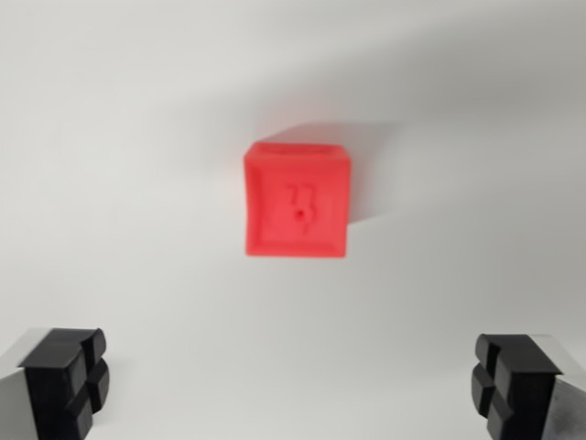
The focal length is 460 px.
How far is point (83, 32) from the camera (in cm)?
26.0
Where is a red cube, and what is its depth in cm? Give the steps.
Pixel: (298, 182)
Endpoints: (247, 198), (348, 201)
Size in the image = √((348 − 247)² + (201 − 198)²) = 101 px
True size ≈ 5.1 cm
Depth = focal length × true size / size in the image = 460 × 5.1 / 101 = 23.2 cm
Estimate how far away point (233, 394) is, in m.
0.328
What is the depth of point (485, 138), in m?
0.277
